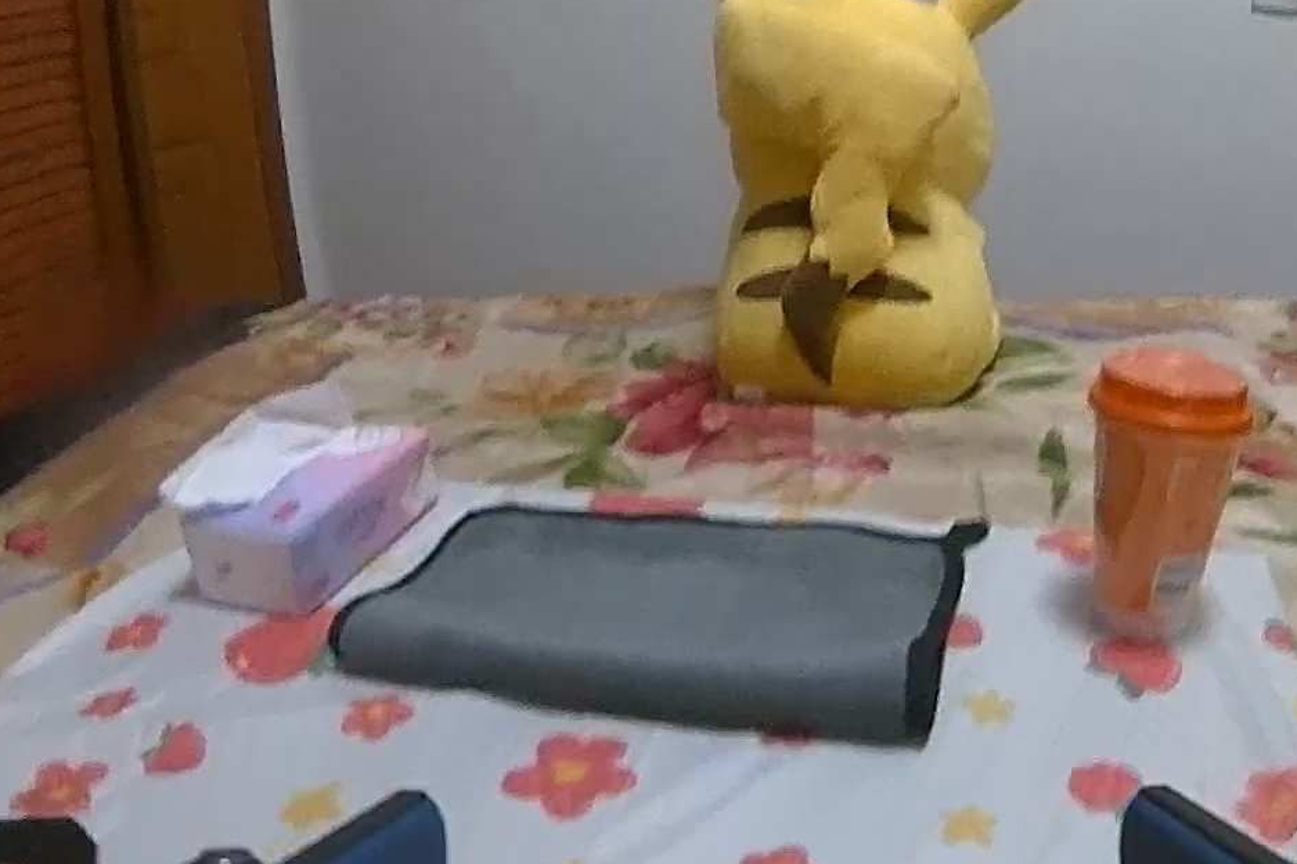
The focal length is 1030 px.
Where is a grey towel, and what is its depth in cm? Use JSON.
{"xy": [672, 619], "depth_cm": 50.8}
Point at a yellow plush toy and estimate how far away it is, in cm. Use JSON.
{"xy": [856, 101], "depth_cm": 71.7}
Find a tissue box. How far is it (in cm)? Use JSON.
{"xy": [280, 551], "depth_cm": 52.2}
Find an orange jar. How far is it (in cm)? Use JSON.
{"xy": [1171, 413], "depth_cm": 44.9}
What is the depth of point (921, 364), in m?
0.816
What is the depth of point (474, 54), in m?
1.753
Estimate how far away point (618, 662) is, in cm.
46.5
